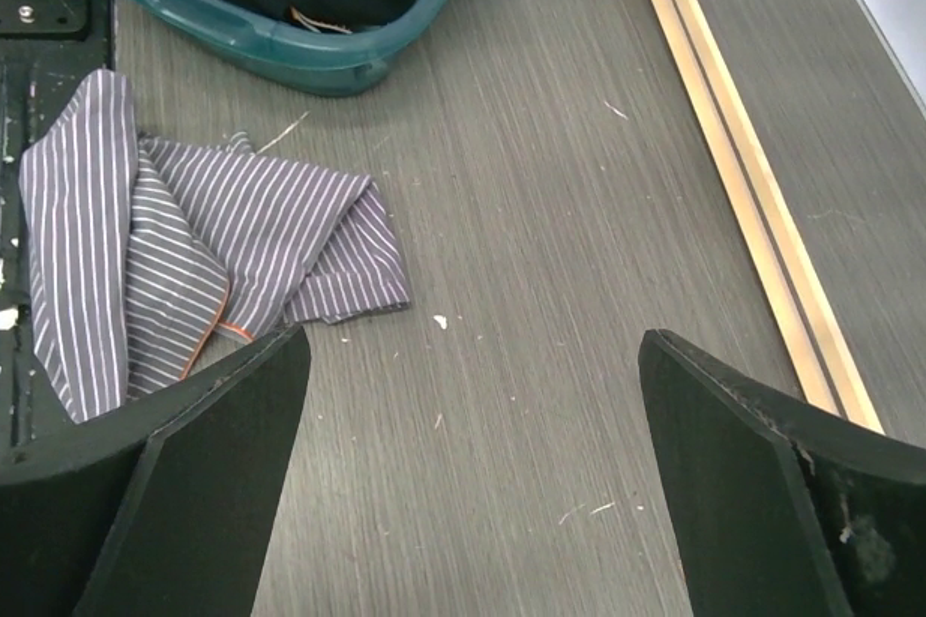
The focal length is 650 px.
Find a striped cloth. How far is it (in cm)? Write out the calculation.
Location: (192, 240)
Opposite edges: (30, 267), (314, 166)
Span in the image = sqrt((314 - 30)^2 + (267 - 166)^2) = 301 px
Physical span: about 16.7 cm
Depth = focal length * physical span / span in the image = 650 * 16.7 / 301 = 36.1 cm
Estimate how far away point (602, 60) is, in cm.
56.0
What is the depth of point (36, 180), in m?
0.35
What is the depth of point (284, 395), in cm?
13.4
